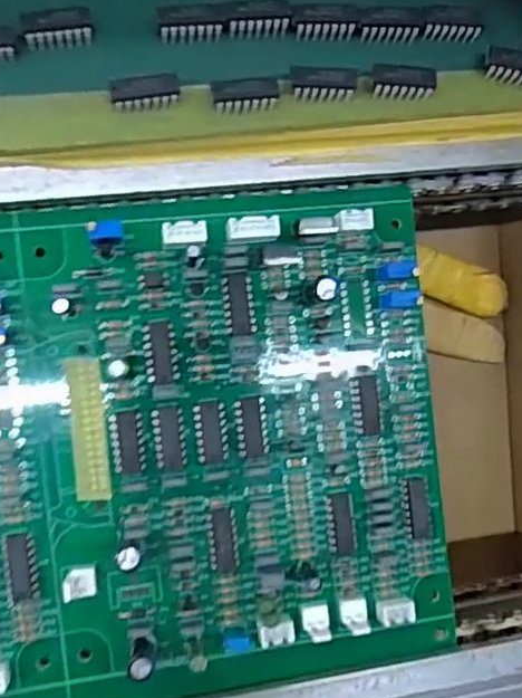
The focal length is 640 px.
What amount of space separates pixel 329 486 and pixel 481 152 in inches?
4.62

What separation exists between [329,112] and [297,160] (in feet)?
0.06

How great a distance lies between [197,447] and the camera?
7.65 inches

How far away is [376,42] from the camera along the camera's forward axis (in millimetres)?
193

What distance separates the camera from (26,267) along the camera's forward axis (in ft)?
0.62

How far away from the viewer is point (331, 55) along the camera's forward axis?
0.619 feet

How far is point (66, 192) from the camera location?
18.7cm

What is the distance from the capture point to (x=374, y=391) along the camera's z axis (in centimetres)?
20.4

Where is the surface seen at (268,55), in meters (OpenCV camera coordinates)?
(0.002, -0.083, 0.186)

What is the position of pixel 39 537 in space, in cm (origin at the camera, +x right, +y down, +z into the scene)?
(-6.6, 5.6, 18.6)

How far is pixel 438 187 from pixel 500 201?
0.05 meters

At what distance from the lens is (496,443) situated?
0.33 meters

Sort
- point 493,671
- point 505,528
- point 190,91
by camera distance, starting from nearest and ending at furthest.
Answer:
point 190,91, point 493,671, point 505,528

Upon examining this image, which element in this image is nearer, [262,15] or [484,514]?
[262,15]

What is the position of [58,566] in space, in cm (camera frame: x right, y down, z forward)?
(-6.0, 6.5, 18.7)

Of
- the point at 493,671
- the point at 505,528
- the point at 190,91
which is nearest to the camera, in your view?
the point at 190,91

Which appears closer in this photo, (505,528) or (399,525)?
(399,525)

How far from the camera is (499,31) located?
0.20 metres

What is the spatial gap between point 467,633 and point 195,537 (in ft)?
0.32

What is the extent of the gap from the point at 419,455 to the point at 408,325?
42mm

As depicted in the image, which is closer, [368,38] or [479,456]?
[368,38]

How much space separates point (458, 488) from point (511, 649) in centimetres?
12.6

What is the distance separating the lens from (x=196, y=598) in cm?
19.4
